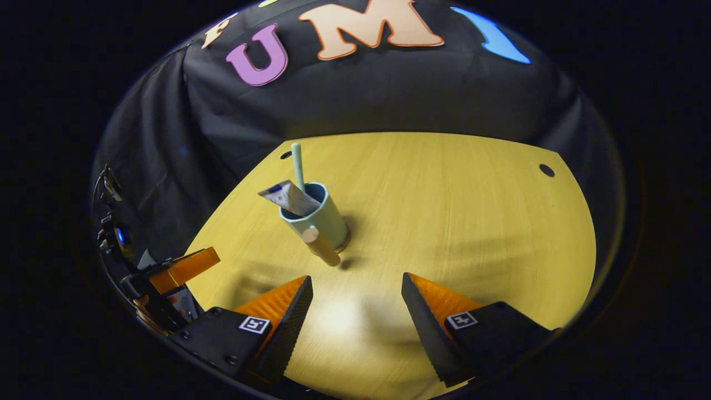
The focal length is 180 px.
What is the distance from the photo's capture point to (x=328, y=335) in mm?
193

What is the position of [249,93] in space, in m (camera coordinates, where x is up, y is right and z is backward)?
(0.468, -0.392, -0.441)

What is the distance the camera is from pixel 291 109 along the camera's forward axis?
0.515 metres

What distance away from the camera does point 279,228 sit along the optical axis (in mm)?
384

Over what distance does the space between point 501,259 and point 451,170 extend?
10.10 inches

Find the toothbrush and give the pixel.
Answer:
(297, 161)

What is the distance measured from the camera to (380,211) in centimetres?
34.2

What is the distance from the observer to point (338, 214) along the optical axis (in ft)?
0.886

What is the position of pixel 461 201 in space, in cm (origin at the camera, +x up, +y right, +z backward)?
(0.7, 20.7, -30.3)

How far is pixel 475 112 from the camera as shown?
343 millimetres

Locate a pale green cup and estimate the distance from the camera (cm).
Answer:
[324, 221], 23.8 cm

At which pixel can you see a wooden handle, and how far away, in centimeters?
(321, 246), 20.2 centimeters

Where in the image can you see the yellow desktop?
[472, 211]

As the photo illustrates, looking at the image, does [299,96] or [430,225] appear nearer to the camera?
[430,225]

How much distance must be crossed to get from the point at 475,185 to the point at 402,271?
0.846 ft

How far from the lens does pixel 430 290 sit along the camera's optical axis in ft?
0.359

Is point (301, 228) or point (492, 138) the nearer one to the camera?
point (301, 228)

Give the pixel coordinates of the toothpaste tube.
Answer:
(289, 196)

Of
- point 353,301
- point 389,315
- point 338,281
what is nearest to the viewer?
point 389,315

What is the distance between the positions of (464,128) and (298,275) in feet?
1.913

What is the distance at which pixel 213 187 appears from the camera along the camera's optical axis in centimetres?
69.1

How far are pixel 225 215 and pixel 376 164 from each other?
0.521 m
